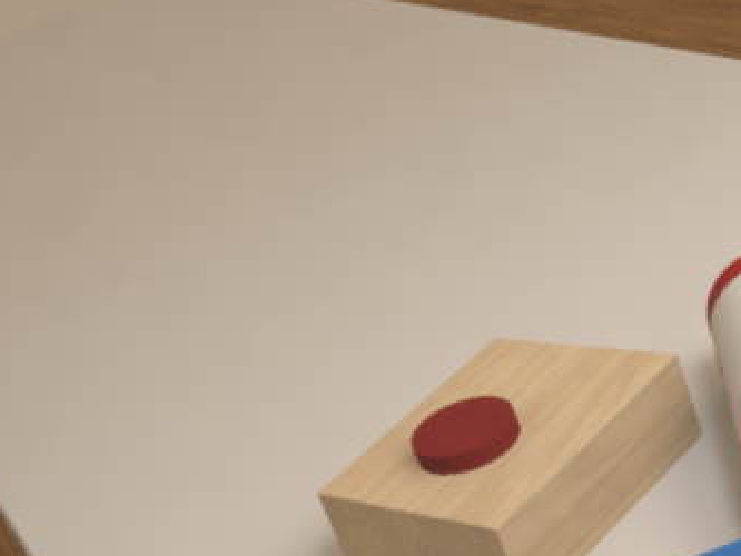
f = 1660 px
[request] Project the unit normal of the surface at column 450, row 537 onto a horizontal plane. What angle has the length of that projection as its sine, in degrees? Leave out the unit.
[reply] 90
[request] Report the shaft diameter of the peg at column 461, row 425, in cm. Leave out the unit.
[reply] 4.4
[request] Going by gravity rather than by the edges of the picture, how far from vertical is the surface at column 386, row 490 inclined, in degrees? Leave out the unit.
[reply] 90
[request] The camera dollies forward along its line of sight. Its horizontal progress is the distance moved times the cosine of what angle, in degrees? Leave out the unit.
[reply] 22
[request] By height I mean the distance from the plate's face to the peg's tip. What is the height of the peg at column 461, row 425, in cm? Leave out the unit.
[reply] 0.9
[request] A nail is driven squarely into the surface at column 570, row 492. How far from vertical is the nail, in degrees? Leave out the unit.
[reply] 90
